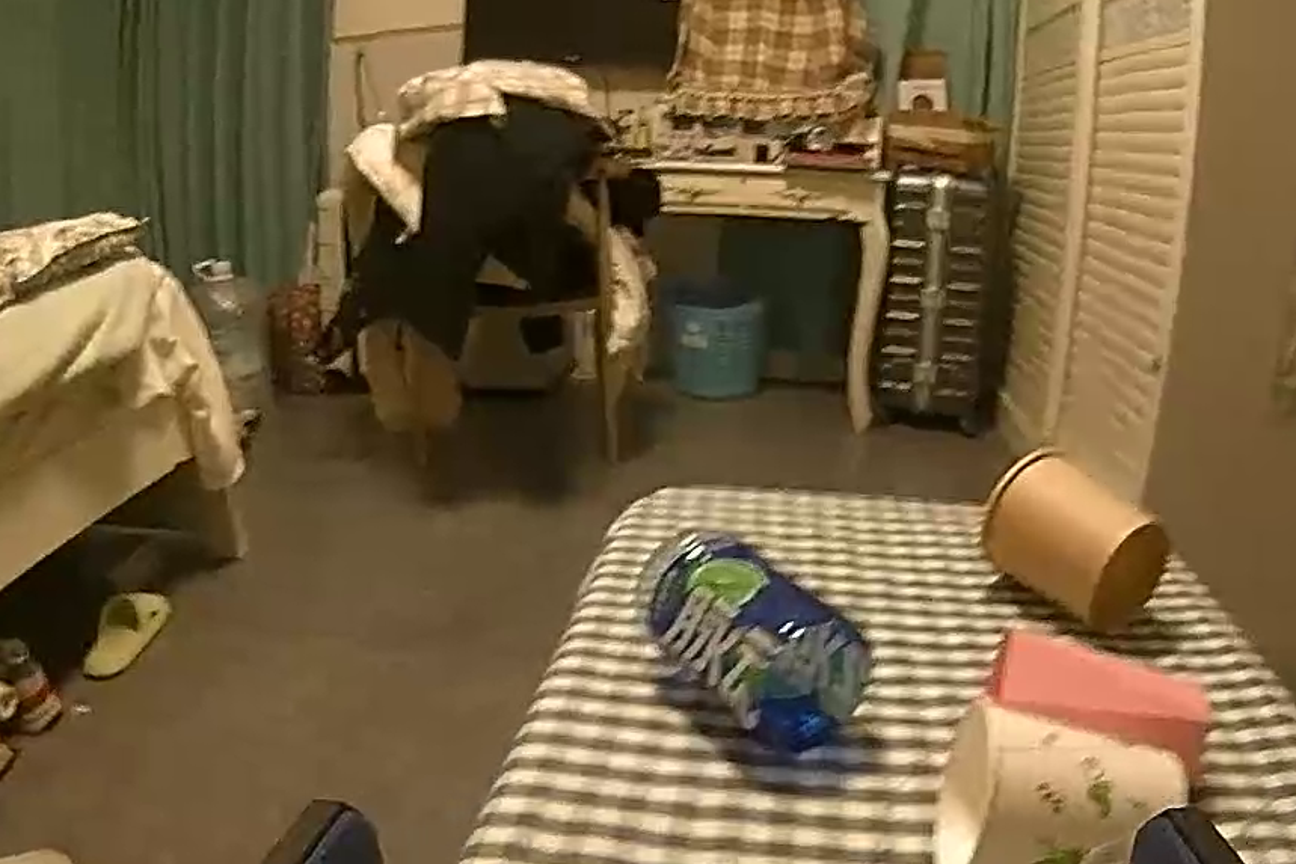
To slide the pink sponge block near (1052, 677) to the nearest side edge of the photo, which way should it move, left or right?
right
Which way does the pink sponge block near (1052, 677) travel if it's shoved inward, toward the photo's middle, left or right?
left
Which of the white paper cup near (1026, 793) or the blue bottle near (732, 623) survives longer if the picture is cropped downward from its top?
the white paper cup
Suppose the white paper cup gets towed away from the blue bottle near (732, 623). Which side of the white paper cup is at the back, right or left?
left
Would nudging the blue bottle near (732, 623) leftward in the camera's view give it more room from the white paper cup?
yes
